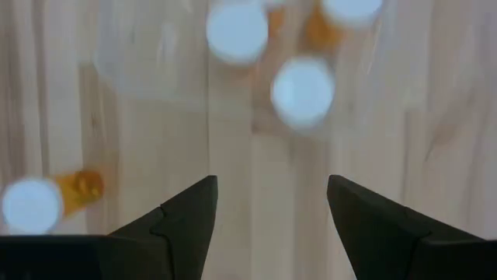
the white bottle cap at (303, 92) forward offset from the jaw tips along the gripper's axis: 8.9cm
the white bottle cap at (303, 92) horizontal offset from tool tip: right: 2.9cm
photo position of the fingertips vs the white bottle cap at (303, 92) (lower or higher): lower
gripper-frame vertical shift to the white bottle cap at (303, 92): up: 2.4cm
